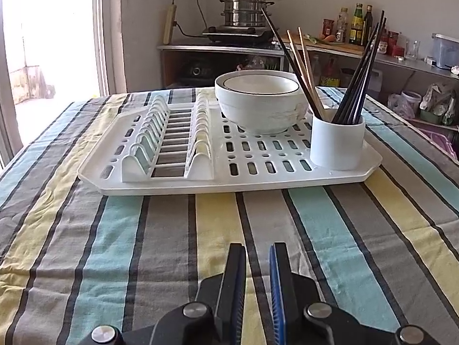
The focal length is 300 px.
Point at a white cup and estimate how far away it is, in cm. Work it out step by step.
Location: (335, 144)
Edge pixels: (311, 136), (362, 143)
Span in the image = √((362 - 311)² + (143 - 136)²) = 51 px
Actual span ≈ 6.5 cm
Distance from the camera = focal length × actual span / span in the image = 300 × 6.5 / 51 = 38.2 cm
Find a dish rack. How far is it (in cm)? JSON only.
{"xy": [154, 148], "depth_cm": 40.1}
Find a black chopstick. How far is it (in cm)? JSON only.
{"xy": [308, 96], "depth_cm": 36.5}
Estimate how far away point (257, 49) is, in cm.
134.9
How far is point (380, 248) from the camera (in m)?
0.268
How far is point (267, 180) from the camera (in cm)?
34.4
